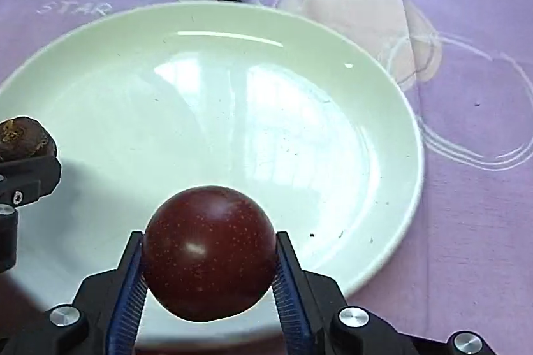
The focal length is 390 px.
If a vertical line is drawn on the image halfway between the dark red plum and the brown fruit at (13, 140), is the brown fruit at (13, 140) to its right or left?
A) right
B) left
B)

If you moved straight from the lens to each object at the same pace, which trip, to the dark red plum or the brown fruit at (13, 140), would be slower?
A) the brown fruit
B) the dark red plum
A)

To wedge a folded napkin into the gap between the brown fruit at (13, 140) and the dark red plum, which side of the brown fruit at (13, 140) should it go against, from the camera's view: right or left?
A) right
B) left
A)

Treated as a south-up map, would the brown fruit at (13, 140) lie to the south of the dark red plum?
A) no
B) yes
B)

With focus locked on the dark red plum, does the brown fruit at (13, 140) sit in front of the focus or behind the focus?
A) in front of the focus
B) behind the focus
B)

